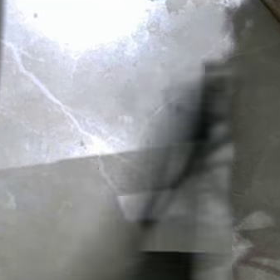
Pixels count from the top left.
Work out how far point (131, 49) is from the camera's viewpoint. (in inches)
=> 20.6 in.
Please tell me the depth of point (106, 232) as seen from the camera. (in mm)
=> 568 mm.
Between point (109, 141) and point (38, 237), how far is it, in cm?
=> 12.3 cm.
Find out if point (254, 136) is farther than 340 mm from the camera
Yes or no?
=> Yes.
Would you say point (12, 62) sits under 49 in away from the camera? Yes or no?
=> Yes.
